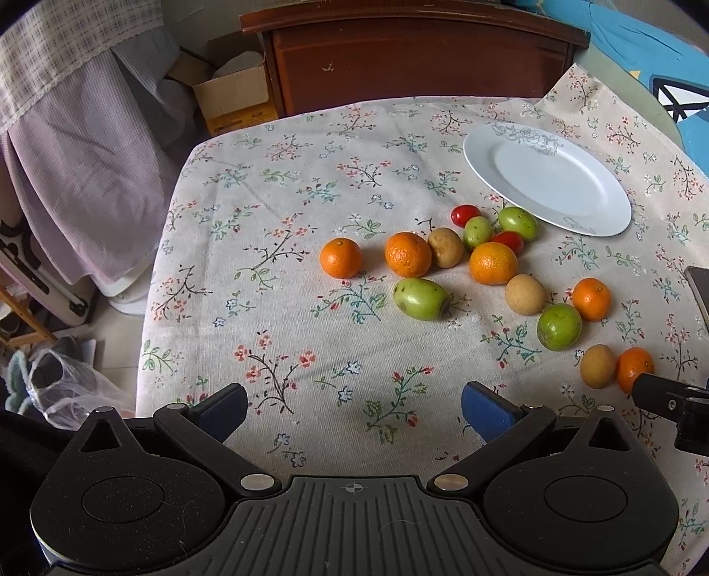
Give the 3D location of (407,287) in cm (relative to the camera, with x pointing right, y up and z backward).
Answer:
(3.3, 1.1, -20.5)

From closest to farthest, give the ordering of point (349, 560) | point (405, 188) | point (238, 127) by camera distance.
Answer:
point (349, 560)
point (405, 188)
point (238, 127)

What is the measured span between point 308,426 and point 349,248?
11.9cm

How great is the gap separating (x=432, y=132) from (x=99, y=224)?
21.26 inches

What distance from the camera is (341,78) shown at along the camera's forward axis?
35.3 cm

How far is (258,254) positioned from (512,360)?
0.205 metres

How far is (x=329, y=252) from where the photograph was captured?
0.738 ft

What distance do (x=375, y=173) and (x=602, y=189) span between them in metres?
0.265

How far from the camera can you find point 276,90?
359 mm

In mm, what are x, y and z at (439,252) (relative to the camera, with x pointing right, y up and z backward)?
(60, 38, -226)

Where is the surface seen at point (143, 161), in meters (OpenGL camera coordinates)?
(-0.337, 0.231, -0.411)

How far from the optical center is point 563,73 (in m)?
0.347

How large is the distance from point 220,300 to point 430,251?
6.19 inches

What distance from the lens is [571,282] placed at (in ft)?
0.735

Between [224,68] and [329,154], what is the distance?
46.4cm

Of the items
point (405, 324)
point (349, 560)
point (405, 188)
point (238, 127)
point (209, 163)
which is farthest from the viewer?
point (238, 127)

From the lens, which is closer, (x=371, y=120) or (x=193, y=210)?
(x=193, y=210)

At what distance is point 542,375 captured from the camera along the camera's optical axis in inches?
7.27

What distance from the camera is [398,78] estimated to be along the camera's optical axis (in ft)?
1.190

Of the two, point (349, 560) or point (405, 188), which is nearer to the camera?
point (349, 560)

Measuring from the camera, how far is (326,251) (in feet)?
0.742

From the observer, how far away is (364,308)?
0.223 m

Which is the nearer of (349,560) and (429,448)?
(349,560)
